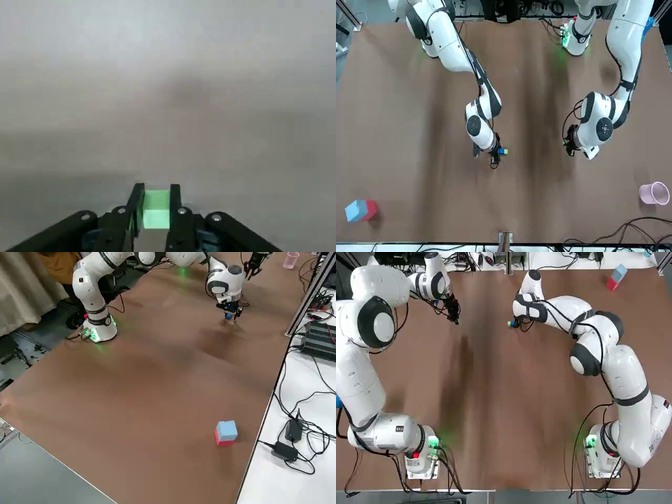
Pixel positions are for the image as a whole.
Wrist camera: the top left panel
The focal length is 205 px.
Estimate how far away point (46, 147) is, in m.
0.237
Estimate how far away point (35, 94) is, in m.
0.218
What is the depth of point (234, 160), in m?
0.216
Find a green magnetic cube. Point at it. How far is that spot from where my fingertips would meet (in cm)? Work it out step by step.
Where the fingertips would meet: at (158, 194), depth ≈ 15.6 cm
Green magnetic cube: at (156, 212), depth ≈ 13.1 cm
Forward = object depth - fingertip depth = 13.1 - 15.6 = -2.5 cm
Right of the fingertips ≈ 0.0 cm
Down from the fingertips ≈ 0.3 cm
Straight-line distance = √(forward² + right² + down²) = √((-2.5)² + 0.0² + 0.3²) = 2.5 cm
